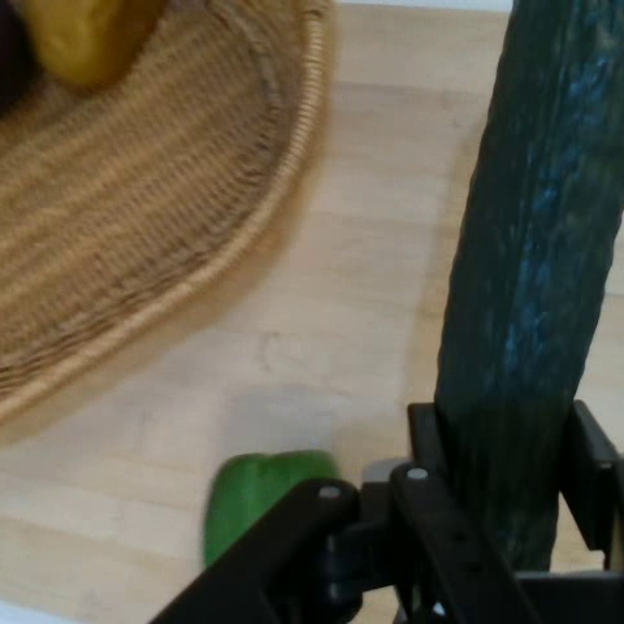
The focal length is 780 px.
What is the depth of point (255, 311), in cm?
42.2
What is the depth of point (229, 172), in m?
0.429
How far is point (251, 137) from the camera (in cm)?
42.9
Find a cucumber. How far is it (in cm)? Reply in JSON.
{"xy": [576, 74], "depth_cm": 14.9}
